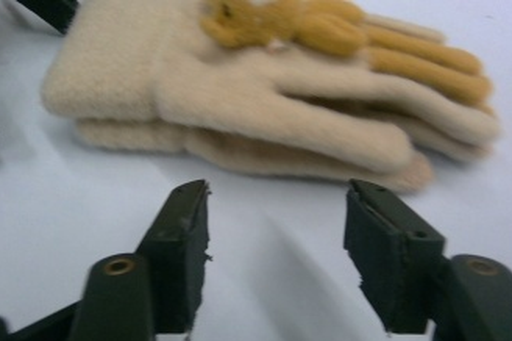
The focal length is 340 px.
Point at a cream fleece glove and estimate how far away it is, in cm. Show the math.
Location: (145, 80)
Edge pixels: (59, 56), (495, 137)
Size in pixels = √((495 − 59)² + (137 − 56)²) = 443 px
Real size ≈ 18.6 cm
Distance from the camera = focal length × real size ÷ size in pixels = 340 × 18.6 ÷ 443 = 14.3 cm
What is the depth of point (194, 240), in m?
0.077
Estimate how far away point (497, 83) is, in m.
0.189
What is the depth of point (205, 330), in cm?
12.0
